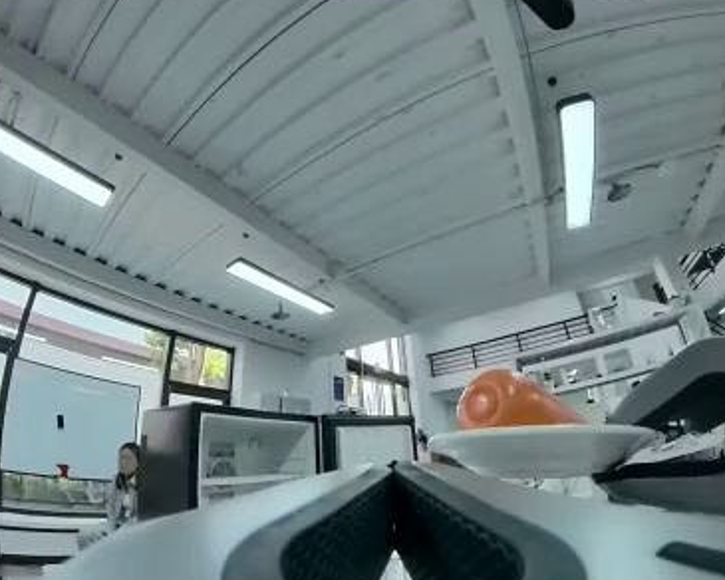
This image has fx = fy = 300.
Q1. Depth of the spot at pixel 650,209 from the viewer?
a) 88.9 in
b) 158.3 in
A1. a)

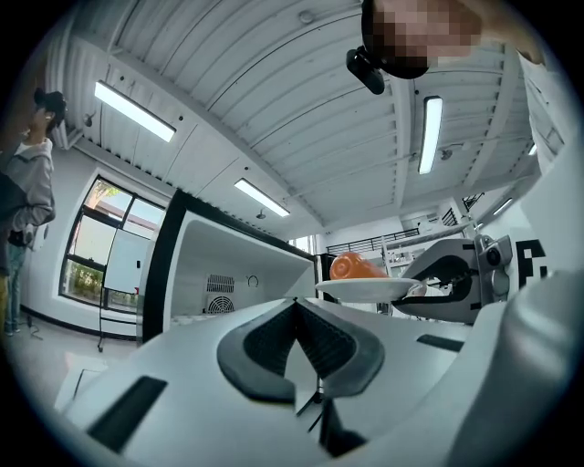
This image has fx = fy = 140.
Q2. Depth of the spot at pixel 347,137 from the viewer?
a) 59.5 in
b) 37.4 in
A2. a)

